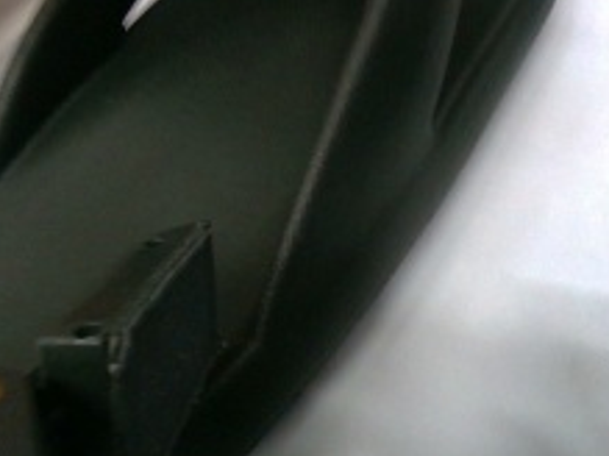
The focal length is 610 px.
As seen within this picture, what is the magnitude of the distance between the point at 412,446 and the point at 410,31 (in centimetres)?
8.8

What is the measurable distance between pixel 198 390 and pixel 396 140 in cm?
6.8

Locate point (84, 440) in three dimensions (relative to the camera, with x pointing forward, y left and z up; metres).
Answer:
(0.069, 0.024, -0.024)

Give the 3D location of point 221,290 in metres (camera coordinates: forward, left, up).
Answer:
(0.127, 0.017, -0.013)

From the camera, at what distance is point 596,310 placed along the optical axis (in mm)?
133

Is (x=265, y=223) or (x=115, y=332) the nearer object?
(x=115, y=332)

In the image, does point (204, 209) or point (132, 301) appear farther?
point (204, 209)

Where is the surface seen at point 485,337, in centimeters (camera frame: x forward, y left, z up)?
(13.2, -4.1, -2.5)

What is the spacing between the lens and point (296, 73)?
0.167 metres

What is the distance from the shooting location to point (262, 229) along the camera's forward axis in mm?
134

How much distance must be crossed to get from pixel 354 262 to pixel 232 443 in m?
0.042

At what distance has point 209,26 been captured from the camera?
0.184m

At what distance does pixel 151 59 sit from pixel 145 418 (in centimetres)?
12.6

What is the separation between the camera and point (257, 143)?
0.498 feet

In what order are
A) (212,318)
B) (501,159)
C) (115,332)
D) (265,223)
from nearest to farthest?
(115,332) → (212,318) → (265,223) → (501,159)

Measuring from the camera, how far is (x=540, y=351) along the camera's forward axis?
128 millimetres

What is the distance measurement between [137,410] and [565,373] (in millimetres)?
93

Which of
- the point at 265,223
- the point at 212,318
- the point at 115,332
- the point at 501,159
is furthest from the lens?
the point at 501,159

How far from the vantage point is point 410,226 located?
135 millimetres

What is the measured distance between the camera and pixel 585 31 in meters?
0.196

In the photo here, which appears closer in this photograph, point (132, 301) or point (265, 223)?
point (132, 301)

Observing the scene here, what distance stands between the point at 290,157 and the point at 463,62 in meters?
0.051

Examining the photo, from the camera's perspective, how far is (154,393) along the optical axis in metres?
0.075
